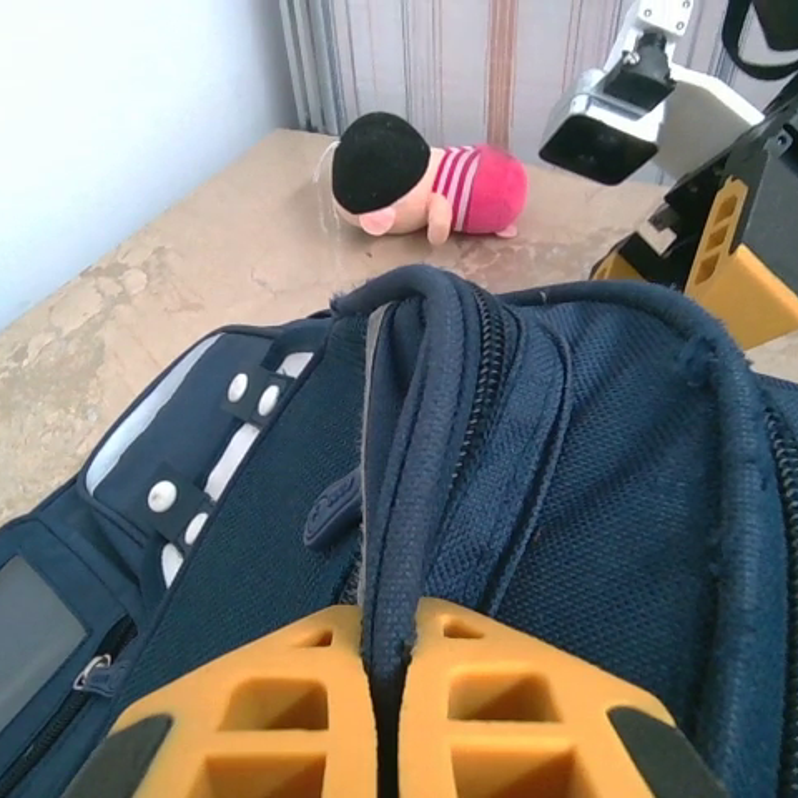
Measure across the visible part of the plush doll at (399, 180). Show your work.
Physical size ≈ 17.3 cm
Edge pixels: (333, 158), (514, 219)
Size in the image = sqrt((514 - 333)^2 + (219 - 158)^2) = 191 px
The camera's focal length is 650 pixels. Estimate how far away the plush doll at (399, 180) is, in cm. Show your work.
Distance = focal length * physical size / size in the image = 650 * 17.3 / 191 = 58.9 cm
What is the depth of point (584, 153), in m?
0.270
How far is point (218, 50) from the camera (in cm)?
76.0
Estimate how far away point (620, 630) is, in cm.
10.2
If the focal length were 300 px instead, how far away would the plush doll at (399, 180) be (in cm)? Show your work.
Distance = focal length * physical size / size in the image = 300 * 17.3 / 191 = 27.2 cm
